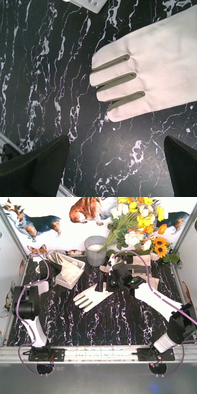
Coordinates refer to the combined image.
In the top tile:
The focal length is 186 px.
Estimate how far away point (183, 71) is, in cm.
27.4
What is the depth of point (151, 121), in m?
0.32
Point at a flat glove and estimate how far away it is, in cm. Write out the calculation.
Position in the image: (176, 61)
Endpoints: (161, 20), (183, 104)
Size in the image = √((183 − 161)² + (104 − 20)²) = 87 px
Physical size ≈ 13.4 cm
Depth = focal length × physical size / size in the image = 186 × 13.4 / 87 = 28.6 cm
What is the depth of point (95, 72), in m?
0.35
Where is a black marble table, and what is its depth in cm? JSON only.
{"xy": [39, 70], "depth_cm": 44.8}
